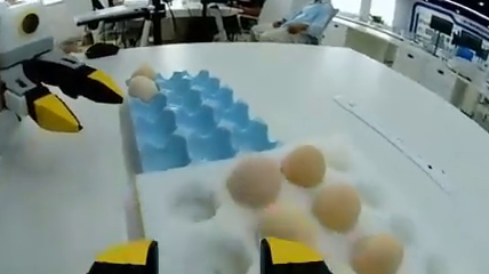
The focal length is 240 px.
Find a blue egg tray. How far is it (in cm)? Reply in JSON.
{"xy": [221, 125], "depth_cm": 26.5}
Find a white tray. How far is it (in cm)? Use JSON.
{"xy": [206, 234], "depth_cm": 15.3}
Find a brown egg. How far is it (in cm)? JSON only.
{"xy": [304, 166], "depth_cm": 19.1}
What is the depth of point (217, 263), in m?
0.13
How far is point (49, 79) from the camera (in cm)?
22.9
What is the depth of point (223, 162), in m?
0.21
